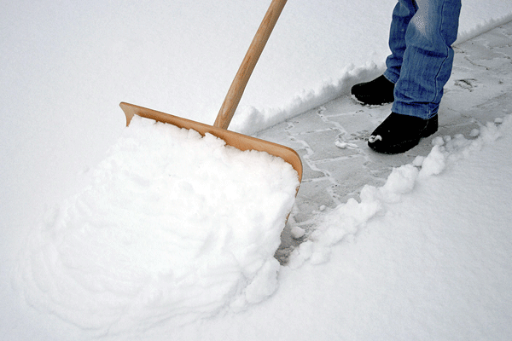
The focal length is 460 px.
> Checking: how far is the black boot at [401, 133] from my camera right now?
Estimated at 158.8 cm.
